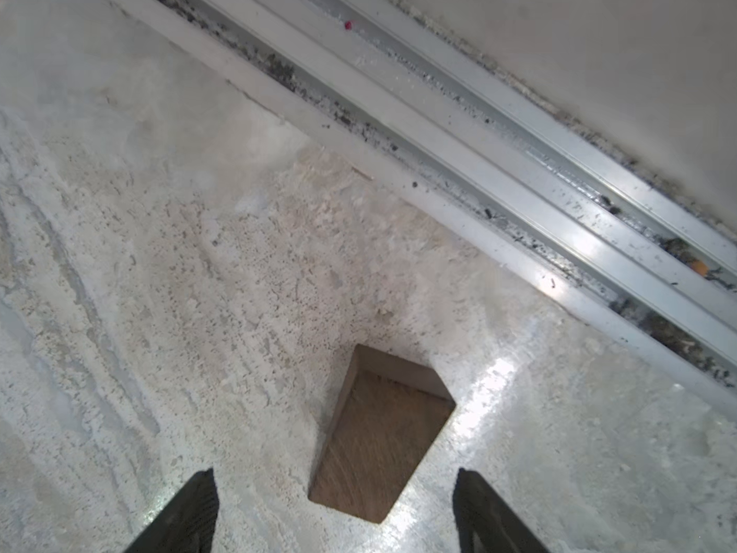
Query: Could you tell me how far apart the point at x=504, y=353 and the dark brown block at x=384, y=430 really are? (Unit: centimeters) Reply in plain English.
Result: From the point at x=504, y=353 to the dark brown block at x=384, y=430 it is 5.0 cm.
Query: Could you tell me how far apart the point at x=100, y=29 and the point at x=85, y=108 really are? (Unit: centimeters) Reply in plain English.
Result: From the point at x=100, y=29 to the point at x=85, y=108 it is 2.4 cm.
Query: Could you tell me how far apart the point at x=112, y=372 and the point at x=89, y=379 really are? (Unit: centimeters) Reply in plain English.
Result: From the point at x=112, y=372 to the point at x=89, y=379 it is 0.9 cm.
